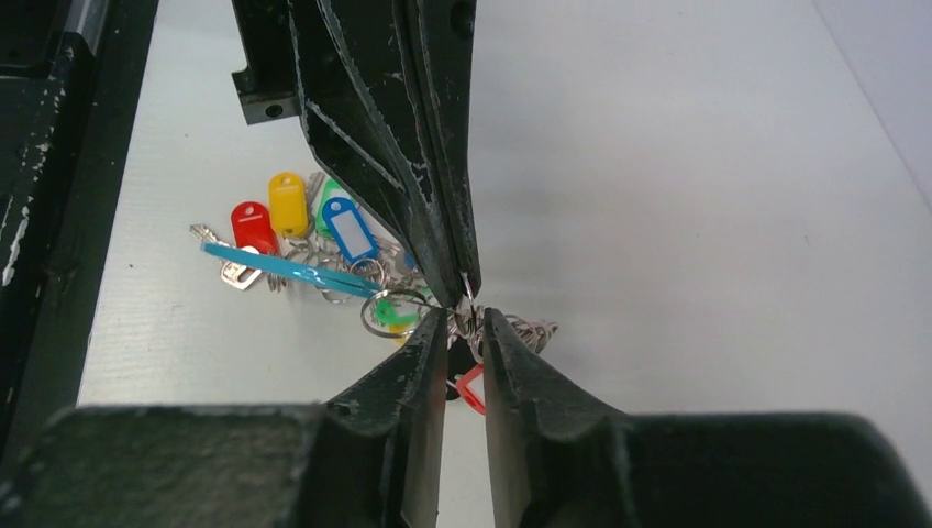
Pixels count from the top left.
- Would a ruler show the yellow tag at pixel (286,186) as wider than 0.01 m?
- Yes
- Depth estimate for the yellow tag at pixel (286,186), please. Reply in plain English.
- From where the picture was taken, the yellow tag at pixel (286,186) is about 0.307 m away.
